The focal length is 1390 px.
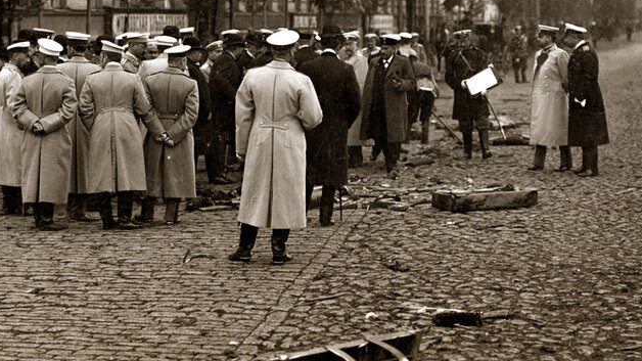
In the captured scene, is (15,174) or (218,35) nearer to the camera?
(15,174)

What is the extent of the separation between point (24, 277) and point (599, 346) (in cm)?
450

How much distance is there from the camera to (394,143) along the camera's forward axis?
17.9 metres

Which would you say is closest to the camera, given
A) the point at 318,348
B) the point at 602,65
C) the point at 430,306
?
the point at 318,348

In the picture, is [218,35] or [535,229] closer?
[535,229]

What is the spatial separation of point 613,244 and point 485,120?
8.14m

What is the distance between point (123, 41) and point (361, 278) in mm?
7719

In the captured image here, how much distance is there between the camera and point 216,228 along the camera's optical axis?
12.9m

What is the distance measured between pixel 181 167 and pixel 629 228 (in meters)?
4.16

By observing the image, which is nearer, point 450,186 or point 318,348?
point 318,348

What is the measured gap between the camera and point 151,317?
28.3 ft

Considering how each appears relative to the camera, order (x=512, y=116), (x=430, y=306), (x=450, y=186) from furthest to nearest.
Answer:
1. (x=512, y=116)
2. (x=450, y=186)
3. (x=430, y=306)

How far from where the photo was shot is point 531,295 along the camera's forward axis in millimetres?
9281

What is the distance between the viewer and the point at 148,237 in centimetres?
1230

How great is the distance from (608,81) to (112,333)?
135 ft

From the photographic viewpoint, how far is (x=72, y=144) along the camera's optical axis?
13202 mm

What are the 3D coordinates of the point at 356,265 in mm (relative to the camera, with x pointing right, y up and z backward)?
(269, -647, -10615)

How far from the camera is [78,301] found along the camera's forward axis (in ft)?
30.3

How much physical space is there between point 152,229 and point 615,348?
20.2ft

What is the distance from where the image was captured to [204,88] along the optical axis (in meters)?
15.3

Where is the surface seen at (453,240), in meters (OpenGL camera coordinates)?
(1.13, -0.52, -11.95)

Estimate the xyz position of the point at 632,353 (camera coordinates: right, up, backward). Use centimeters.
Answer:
(166, -93, -751)

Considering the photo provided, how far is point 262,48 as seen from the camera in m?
16.3
